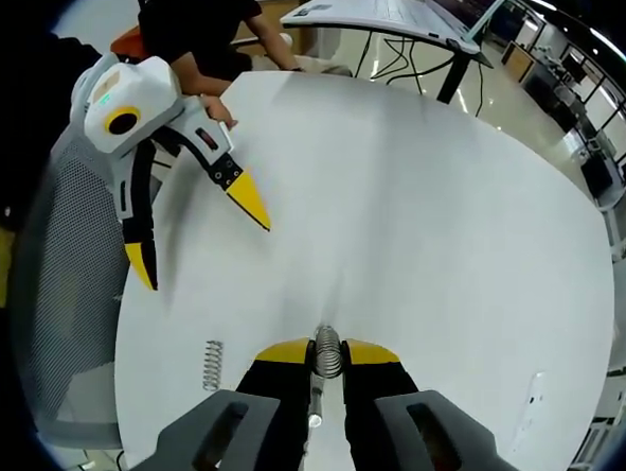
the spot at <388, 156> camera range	26.2cm
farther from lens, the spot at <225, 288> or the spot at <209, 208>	the spot at <209, 208>
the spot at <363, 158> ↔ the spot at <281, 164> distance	10.0cm
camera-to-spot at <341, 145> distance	26.7cm
